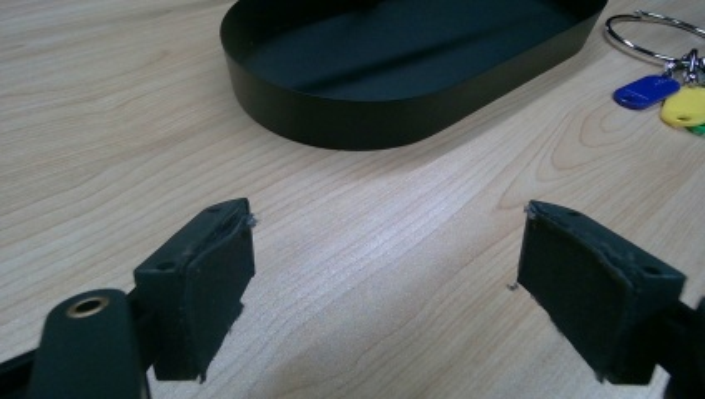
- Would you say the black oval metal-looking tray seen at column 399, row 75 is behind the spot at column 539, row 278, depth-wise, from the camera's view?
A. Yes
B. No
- A
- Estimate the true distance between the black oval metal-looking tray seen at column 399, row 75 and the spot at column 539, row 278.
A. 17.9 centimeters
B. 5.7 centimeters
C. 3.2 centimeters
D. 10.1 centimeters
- A
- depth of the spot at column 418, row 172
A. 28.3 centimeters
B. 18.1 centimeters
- B
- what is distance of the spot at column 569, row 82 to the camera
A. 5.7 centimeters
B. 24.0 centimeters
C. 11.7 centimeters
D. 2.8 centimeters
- B
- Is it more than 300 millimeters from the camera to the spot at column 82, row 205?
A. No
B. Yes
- A
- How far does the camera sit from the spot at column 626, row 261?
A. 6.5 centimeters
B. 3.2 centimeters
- A
